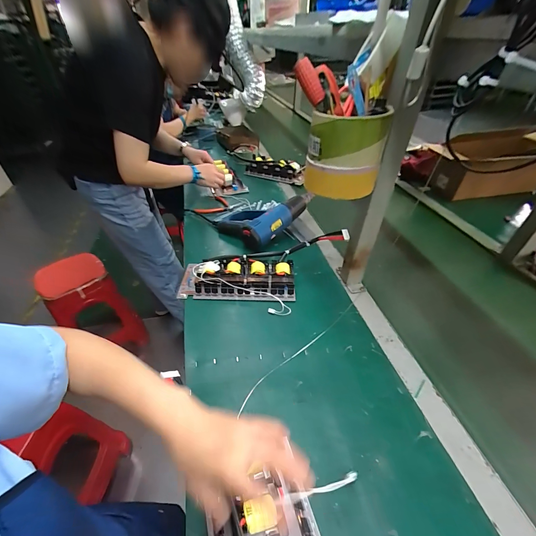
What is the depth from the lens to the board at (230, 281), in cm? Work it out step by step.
Opposite edges: (184, 275), (294, 279)
Physical span across the line of sight ~ 27.4 cm
Span in pixels = sqrt((294 - 184)**2 + (279 - 275)**2) = 110 px
Focal length ~ 280 px
Distance = focal length * physical span / span in pixels = 280 * 27.4 / 110 = 69.7 cm
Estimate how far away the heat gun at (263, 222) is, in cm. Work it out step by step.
Opposite edges: (213, 223), (311, 199)
Physical span across the line of sight ~ 31.3 cm
Span in pixels = sqrt((311 - 213)**2 + (223 - 199)**2) = 101 px
Distance = focal length * physical span / span in pixels = 280 * 31.3 / 101 = 86.8 cm
